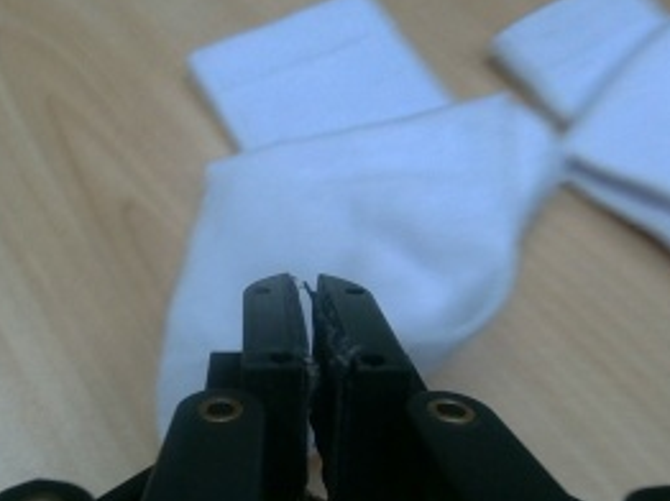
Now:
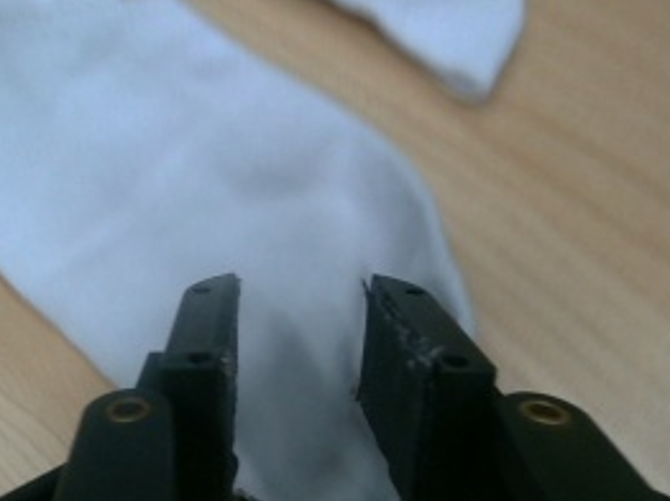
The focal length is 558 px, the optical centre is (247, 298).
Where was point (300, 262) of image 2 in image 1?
out of view
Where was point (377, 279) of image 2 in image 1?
on the gripper
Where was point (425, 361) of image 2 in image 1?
on the gripper
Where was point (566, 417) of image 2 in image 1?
on the gripper
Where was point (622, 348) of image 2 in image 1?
out of view
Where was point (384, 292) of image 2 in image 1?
on the gripper
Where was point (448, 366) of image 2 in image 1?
on the gripper
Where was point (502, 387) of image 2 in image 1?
on the gripper
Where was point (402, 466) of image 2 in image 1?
on the gripper
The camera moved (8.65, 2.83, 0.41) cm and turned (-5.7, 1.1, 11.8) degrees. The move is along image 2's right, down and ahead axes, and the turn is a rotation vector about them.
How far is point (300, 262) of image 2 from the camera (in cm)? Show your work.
Match in image 1: out of view, so can't triangulate
Depth ≈ 12.7 cm
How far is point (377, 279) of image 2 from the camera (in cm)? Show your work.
Match in image 1: it moves with the camera, so can't triangulate
Depth ≈ 9.9 cm
